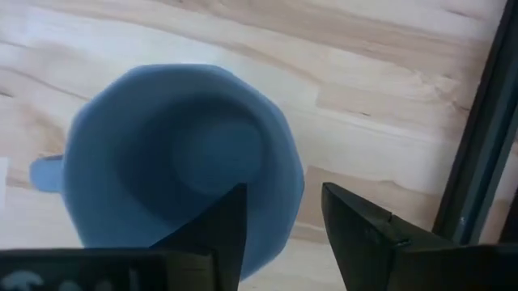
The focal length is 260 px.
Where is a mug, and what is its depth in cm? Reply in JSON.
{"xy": [179, 134], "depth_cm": 18.1}
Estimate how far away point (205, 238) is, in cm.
6.2
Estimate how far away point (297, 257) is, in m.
0.20
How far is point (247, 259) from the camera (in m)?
0.10
